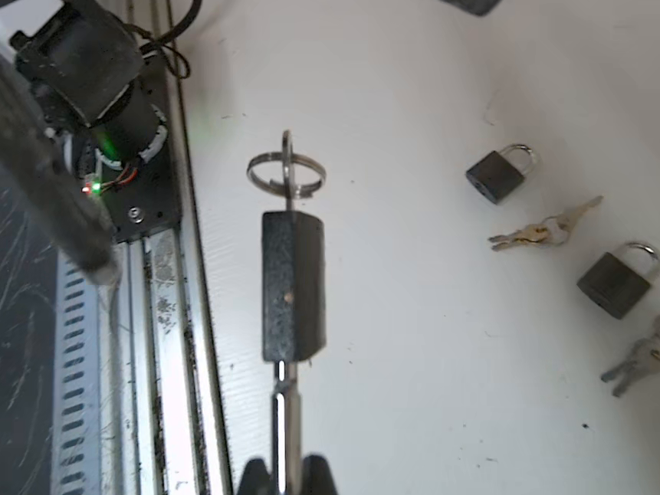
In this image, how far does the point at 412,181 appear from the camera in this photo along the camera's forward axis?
0.42 m

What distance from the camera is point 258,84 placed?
49.4 centimetres

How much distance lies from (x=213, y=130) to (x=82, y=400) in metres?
0.24

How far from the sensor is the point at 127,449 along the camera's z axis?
371 mm

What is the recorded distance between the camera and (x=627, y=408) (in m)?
0.34

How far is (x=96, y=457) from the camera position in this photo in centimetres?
37.2

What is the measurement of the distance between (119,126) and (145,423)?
8.84 inches

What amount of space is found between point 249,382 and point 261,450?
43 millimetres

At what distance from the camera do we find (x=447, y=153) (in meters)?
0.42

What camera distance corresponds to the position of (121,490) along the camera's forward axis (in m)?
0.36

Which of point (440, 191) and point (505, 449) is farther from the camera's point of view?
point (440, 191)

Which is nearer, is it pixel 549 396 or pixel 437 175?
pixel 549 396

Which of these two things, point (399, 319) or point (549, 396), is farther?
point (399, 319)

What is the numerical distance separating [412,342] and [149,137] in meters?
0.28

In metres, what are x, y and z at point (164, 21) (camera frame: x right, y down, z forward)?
(-0.190, -0.245, 0.557)

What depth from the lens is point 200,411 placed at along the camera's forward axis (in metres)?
0.38

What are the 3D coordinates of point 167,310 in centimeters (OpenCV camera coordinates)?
(-13.1, 4.6, 41.1)
